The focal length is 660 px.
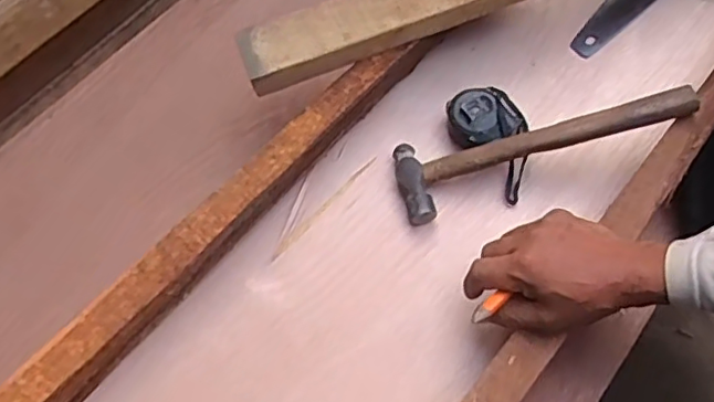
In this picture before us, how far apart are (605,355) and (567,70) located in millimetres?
296

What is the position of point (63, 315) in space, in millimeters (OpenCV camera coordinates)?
(-274, 106, 697)

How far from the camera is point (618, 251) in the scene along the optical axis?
0.502 m

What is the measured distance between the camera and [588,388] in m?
0.572

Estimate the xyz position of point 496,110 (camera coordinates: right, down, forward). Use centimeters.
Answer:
(13.7, -8.8, 63.0)

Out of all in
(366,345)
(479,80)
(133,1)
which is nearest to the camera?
(366,345)

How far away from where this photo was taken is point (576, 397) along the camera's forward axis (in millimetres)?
572

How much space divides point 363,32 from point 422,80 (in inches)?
3.92

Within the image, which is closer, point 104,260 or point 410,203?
point 410,203

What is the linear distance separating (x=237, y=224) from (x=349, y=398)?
0.585 ft

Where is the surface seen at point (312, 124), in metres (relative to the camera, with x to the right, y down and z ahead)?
(-0.039, -0.072, 0.623)

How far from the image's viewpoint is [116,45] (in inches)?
32.23

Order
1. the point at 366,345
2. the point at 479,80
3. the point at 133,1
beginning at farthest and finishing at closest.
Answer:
1. the point at 133,1
2. the point at 479,80
3. the point at 366,345

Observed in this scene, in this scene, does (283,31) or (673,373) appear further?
(673,373)

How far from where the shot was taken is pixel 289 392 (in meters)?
0.594

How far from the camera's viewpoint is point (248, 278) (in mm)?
636

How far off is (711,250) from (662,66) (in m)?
0.280

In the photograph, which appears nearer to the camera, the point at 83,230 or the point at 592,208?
the point at 592,208

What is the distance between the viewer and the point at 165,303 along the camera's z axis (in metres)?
0.599

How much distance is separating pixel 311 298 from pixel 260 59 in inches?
8.73

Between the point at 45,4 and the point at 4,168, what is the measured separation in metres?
0.169

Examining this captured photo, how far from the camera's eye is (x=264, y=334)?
0.612 metres

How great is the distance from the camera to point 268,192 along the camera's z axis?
23.98 inches
